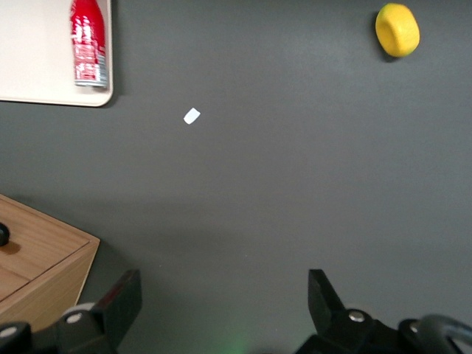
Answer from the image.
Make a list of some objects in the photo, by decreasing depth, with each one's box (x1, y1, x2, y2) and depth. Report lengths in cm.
small white eraser: [184, 108, 201, 125], 52.2 cm
white tray: [0, 0, 113, 107], 51.6 cm
red bottle: [70, 0, 108, 88], 45.9 cm
wooden drawer box: [0, 195, 100, 330], 44.9 cm
yellow lemon: [375, 3, 420, 57], 43.7 cm

